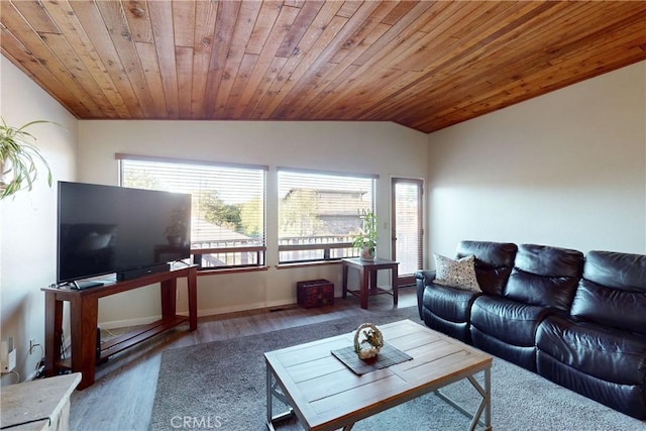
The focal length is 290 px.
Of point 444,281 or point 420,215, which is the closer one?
point 444,281

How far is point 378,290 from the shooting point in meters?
4.47

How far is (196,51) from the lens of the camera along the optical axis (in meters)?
2.17

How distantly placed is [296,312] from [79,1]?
351cm

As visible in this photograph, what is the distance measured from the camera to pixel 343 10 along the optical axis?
1.91 meters

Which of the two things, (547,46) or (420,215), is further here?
(420,215)

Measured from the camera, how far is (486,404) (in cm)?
176

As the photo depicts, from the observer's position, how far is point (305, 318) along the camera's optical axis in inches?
145

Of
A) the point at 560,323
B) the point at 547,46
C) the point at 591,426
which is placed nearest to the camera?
the point at 591,426

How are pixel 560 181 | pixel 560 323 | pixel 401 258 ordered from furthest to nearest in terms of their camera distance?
pixel 401 258 → pixel 560 181 → pixel 560 323

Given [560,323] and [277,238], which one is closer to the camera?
[560,323]

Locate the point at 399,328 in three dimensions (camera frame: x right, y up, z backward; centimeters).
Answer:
(59, -87, -226)

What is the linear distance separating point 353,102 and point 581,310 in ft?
10.4

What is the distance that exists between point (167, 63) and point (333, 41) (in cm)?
131

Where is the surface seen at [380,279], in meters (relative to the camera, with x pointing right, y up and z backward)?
(0.97, -1.09, -4.98)

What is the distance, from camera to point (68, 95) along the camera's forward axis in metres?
2.66

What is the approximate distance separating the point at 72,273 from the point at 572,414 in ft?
12.1

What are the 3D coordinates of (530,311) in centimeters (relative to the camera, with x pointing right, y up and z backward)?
(174, -80, -244)

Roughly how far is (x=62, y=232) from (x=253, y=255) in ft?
7.26

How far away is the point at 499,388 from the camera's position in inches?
86.4

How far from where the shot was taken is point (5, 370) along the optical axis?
196 cm

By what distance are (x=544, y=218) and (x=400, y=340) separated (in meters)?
2.99

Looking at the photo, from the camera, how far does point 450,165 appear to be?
16.4 feet
